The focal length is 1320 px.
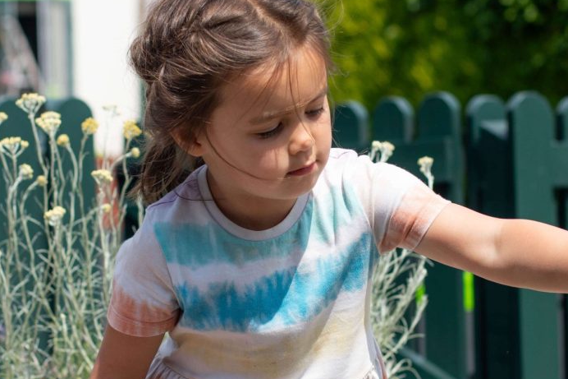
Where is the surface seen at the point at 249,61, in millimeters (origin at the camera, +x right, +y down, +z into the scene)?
(-51, -184, 1909)

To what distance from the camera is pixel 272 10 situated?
1.99 meters

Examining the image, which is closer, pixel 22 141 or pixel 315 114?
pixel 315 114

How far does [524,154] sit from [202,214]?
257 cm

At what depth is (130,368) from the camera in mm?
2050

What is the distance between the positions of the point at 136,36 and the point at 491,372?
8.68ft

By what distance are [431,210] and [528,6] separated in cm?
1145

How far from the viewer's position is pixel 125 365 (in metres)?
2.04

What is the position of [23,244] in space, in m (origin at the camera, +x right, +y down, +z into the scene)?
(-0.73, 0.15, 3.66)

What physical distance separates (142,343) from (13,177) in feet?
6.55

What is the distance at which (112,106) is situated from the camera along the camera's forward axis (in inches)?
137

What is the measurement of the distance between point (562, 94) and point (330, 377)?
1170 centimetres

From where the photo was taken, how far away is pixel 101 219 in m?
3.38

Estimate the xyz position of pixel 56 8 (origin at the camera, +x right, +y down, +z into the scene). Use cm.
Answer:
(-262, -208, 1510)

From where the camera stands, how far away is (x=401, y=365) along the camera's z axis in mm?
4180

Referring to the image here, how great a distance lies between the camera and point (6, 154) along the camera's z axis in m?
4.02

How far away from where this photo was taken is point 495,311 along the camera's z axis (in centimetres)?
446

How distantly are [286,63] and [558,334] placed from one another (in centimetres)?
283

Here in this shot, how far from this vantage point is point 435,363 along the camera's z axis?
4.49 metres

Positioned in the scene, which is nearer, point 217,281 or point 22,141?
point 217,281
